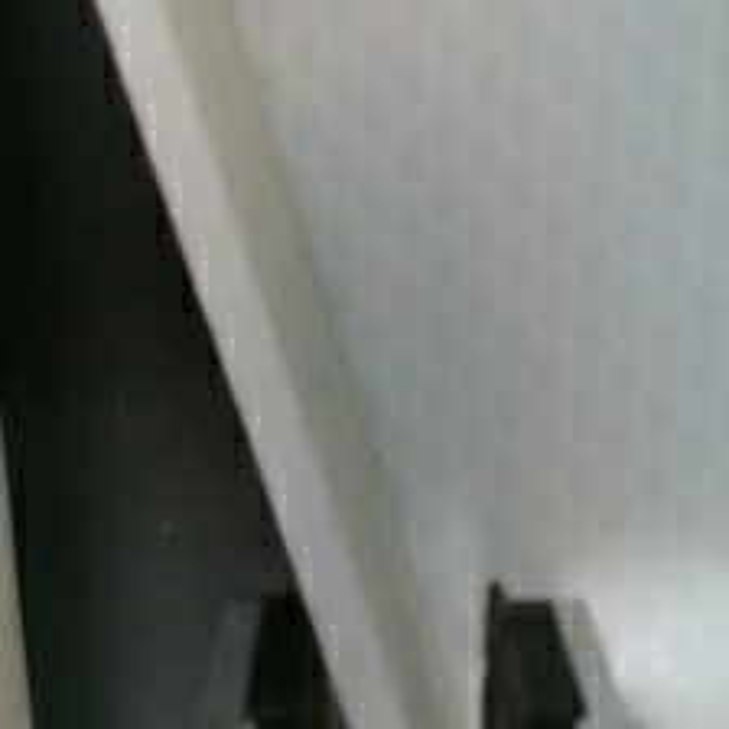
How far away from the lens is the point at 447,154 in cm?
8.6

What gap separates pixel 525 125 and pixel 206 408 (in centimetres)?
6.3

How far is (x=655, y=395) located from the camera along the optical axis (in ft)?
0.283

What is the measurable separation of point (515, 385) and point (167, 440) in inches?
2.53

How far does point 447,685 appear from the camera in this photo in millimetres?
97

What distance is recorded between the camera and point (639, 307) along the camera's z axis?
8.5cm

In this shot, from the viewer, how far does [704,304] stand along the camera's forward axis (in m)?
0.084

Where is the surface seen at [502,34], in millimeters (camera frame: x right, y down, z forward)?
(21, -29, 81)

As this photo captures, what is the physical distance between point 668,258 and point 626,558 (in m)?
0.030

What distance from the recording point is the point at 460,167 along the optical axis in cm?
8.6

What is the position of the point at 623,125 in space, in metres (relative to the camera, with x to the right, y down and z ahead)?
(0.040, -0.021, 0.082)

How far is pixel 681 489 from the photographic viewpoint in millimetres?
88

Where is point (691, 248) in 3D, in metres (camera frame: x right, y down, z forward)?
(0.052, -0.010, 0.083)

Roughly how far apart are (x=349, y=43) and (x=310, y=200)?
1.6 cm

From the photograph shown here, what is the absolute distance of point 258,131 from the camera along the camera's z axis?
8.7 cm

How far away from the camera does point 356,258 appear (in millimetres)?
89

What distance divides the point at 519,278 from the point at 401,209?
2.1 centimetres
